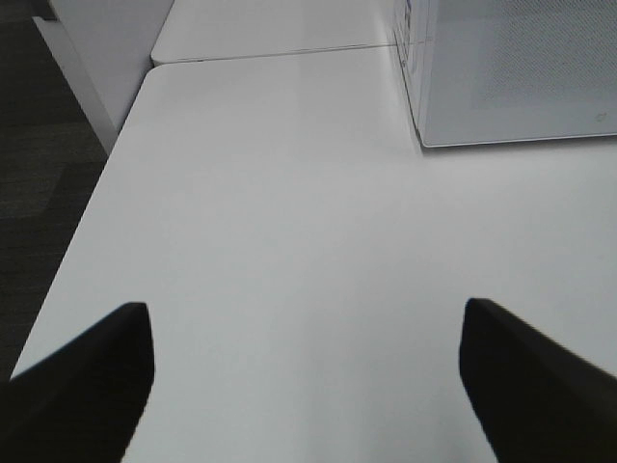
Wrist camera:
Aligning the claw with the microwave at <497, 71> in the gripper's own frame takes 0.174 meters to the right and 0.036 meters up.
